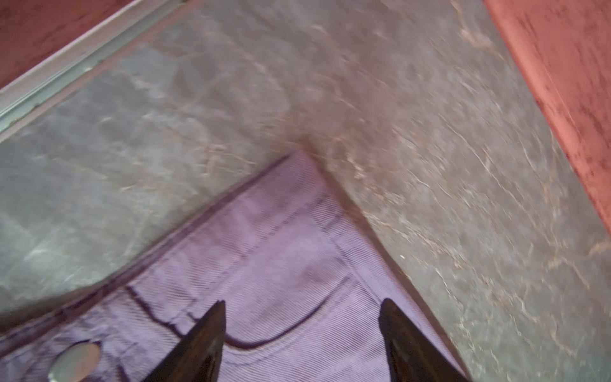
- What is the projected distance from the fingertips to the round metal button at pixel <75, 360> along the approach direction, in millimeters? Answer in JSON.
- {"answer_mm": 8}
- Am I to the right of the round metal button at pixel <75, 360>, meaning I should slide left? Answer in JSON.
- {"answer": true}
